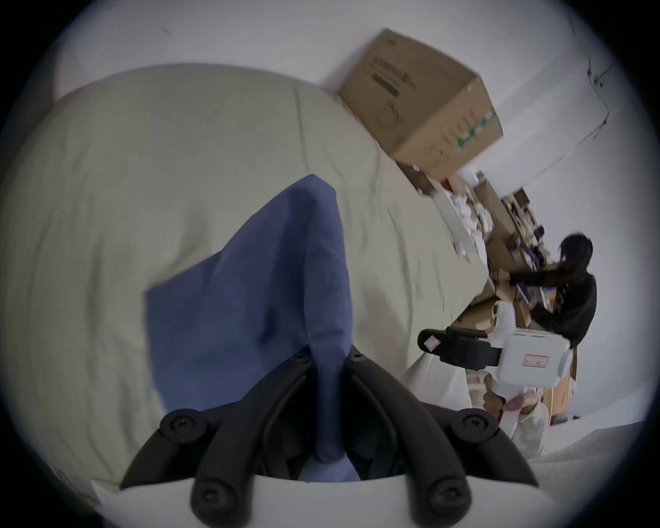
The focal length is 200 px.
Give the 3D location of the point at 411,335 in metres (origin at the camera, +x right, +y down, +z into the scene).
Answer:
(0.149, 0.131, 0.328)

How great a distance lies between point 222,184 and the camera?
25.9cm

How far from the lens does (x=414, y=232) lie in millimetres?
485

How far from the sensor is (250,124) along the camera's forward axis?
34.9 cm

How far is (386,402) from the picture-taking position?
0.057 meters

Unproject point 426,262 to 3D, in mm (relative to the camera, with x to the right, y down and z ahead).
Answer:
(241, -3, 457)

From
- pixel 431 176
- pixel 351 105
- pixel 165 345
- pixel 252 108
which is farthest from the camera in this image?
pixel 431 176

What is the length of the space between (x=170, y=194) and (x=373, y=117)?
82.2 cm

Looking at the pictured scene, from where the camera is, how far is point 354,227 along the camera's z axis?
0.365 m

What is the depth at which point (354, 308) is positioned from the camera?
0.950 ft

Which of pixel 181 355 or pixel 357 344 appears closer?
pixel 181 355

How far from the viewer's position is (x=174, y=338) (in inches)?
6.06

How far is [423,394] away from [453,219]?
2.087 ft

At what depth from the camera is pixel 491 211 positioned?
1156 mm

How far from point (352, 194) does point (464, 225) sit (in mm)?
515

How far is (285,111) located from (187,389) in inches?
25.27

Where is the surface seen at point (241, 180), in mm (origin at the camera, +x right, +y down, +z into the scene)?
(-141, -135, 280)

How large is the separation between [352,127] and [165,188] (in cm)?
66.0

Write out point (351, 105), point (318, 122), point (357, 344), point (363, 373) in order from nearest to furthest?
point (363, 373)
point (357, 344)
point (318, 122)
point (351, 105)

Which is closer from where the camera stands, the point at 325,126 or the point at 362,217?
the point at 362,217

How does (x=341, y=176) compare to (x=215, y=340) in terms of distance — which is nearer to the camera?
(x=215, y=340)

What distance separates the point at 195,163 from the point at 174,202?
8.8 centimetres

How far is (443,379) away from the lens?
29.9 centimetres
